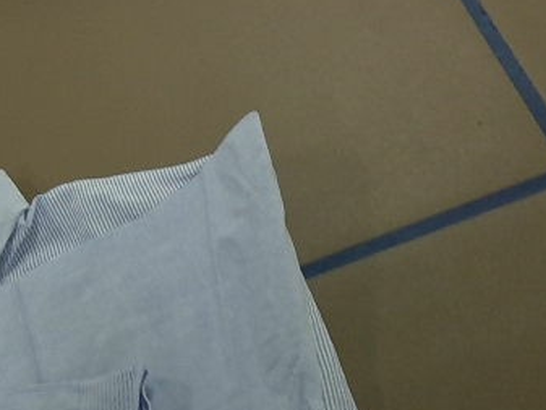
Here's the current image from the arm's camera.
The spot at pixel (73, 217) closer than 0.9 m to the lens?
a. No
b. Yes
b. Yes
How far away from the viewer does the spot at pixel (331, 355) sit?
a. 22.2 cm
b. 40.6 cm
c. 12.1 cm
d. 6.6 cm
b. 40.6 cm
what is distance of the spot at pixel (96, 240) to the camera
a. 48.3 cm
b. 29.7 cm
a. 48.3 cm
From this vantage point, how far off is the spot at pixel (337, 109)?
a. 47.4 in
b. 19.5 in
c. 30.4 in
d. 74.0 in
b. 19.5 in
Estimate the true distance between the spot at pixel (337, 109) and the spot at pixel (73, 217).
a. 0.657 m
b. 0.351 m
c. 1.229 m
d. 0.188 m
d. 0.188 m
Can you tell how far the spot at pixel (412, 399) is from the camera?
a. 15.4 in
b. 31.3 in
a. 15.4 in
